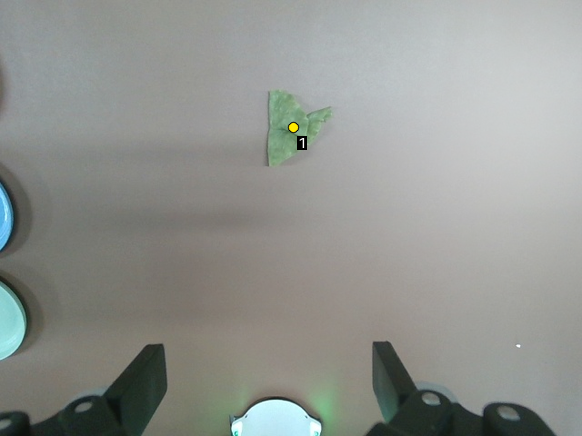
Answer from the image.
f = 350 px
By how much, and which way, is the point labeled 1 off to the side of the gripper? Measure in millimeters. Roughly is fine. 15 millimeters right
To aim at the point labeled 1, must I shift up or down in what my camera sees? up
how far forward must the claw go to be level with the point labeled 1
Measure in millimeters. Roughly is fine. 397 millimeters
